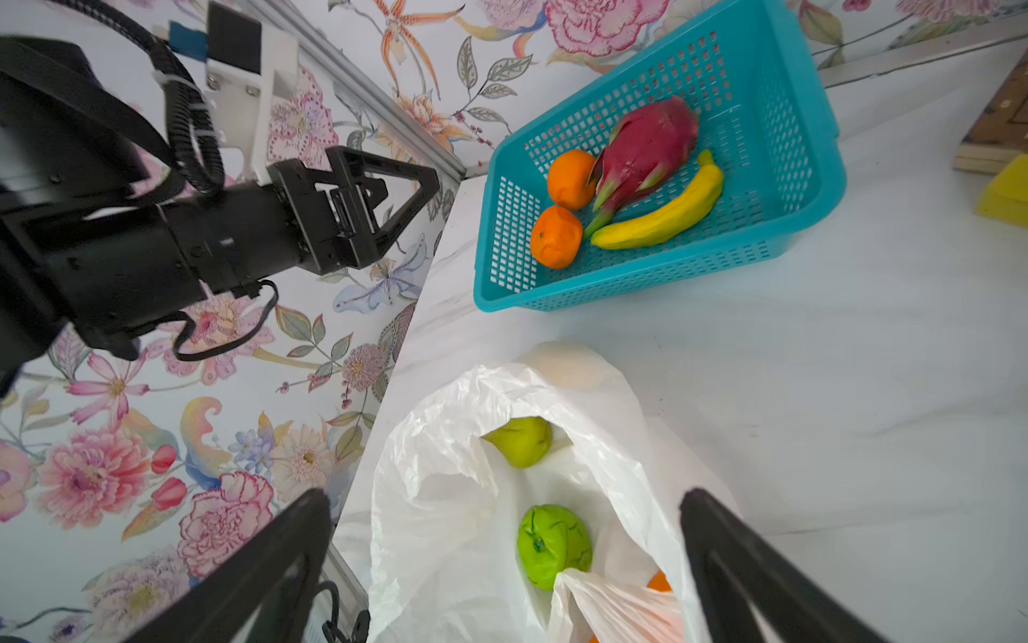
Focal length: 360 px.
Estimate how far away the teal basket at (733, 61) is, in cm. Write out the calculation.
Physical size ≈ 36.4 cm
Edges: (485, 191), (830, 109)
Size in the image = √((830 - 485)² + (191 - 109)²) = 355 px
Depth = focal length · physical size / size in the image = 360 · 36.4 / 355 = 36.9 cm
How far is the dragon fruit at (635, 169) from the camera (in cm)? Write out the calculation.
Physical size ≈ 7.6 cm
Edges: (609, 141), (655, 190)
Size in the image = √((655 - 609)² + (190 - 141)²) = 67 px
Depth = focal length · physical size / size in the image = 360 · 7.6 / 67 = 40.8 cm
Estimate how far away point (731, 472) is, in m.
0.310
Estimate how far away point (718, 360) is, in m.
0.347
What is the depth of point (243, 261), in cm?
21.7
